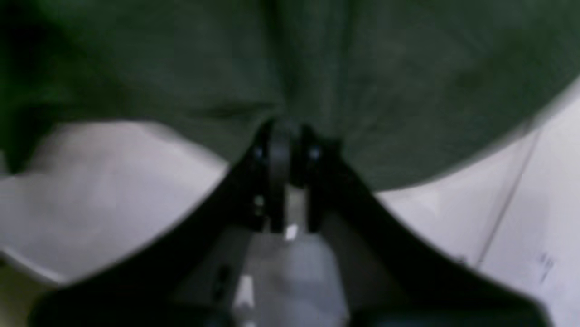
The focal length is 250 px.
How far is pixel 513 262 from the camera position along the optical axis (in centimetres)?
13.9

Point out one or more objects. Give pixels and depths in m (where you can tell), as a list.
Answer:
- cloth [363, 68]
- white table [90, 190]: 0.168 m

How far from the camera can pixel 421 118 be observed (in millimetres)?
122

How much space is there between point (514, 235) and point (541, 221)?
1.5 centimetres

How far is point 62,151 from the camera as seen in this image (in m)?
0.162

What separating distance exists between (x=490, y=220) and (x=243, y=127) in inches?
5.67

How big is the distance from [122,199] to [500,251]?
233mm

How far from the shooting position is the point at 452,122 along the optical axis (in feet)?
0.398

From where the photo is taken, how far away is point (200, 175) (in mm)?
151

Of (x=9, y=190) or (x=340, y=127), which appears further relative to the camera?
(x=9, y=190)

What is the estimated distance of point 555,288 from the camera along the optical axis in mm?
139

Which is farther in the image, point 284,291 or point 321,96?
point 284,291

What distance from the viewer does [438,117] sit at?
122mm

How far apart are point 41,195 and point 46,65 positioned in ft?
0.311

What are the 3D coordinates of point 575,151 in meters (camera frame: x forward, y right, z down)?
(0.119, 0.140, -0.006)

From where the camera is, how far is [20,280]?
19.8 cm

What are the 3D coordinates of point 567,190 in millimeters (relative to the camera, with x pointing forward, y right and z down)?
(125, 142, 14)
